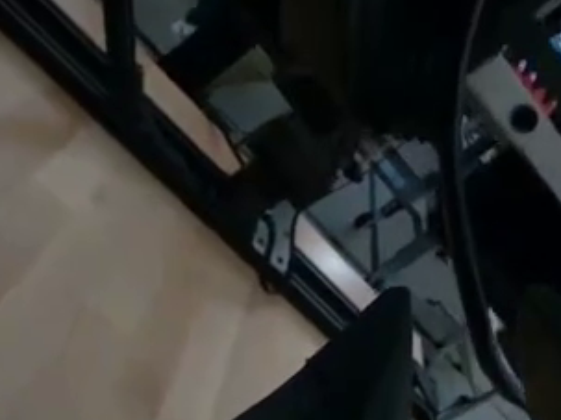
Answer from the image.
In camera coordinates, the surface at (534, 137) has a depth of 13 centimetres.
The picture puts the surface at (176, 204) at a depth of 61 centimetres.
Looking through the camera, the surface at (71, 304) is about 45 centimetres away.
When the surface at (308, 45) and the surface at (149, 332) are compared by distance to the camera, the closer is the surface at (308, 45).
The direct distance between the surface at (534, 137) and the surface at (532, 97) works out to 1 centimetre.
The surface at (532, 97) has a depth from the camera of 13 centimetres.
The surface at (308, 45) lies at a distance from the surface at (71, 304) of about 37 centimetres.
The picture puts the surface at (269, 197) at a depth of 64 centimetres.
